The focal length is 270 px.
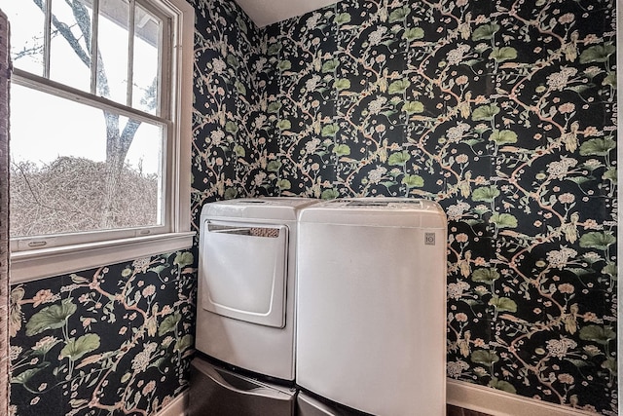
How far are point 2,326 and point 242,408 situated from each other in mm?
1156

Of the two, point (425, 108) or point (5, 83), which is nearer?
point (5, 83)

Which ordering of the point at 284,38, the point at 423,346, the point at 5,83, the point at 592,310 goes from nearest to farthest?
the point at 5,83
the point at 423,346
the point at 592,310
the point at 284,38

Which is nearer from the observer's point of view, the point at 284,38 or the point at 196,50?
the point at 196,50

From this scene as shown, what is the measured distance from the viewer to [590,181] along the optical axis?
139 centimetres

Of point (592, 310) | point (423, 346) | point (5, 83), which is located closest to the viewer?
point (5, 83)

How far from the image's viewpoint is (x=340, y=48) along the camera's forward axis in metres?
1.93

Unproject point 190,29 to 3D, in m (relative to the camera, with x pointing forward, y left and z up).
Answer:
(1.58, 0.70, 1.02)

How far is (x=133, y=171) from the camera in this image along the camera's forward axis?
1.37 meters

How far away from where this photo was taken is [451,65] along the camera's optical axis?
1644mm

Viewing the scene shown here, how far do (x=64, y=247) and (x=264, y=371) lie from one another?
1006mm

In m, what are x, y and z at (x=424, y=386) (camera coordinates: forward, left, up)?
(1.07, -0.44, -0.69)

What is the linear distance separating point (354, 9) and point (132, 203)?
6.10 feet

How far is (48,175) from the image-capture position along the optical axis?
1056mm

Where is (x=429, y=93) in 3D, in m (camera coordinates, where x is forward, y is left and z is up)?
(1.69, -0.73, 0.71)

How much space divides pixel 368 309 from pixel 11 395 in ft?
4.21

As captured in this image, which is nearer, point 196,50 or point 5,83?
point 5,83

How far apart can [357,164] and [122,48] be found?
1419 millimetres

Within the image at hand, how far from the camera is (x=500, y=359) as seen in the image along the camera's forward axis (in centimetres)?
155

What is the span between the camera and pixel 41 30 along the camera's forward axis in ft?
3.35

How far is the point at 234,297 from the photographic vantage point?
142cm

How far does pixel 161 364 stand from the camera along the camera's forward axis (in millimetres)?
1437

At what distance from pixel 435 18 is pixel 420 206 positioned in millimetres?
1278
